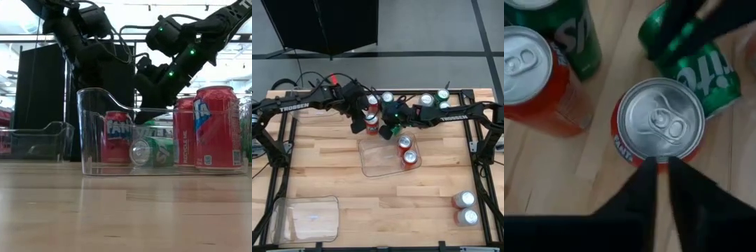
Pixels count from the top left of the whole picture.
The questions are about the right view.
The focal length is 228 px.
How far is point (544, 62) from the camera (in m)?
0.145
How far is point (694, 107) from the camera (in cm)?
14.2
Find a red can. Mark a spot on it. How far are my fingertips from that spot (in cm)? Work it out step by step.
Where the fingertips would meet: at (659, 167), depth ≈ 11.0 cm
Red can: at (659, 126), depth ≈ 13.9 cm
Forward = object depth - fingertip depth = 13.9 - 11.0 = 2.9 cm
Right of the fingertips ≈ 0.3 cm
Down from the fingertips ≈ -2.0 cm
Straight-line distance = sqrt(forward^2 + right^2 + down^2) = sqrt(2.9^2 + 0.3^2 + (-2.0)^2) = 3.5 cm
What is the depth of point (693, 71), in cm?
20.9
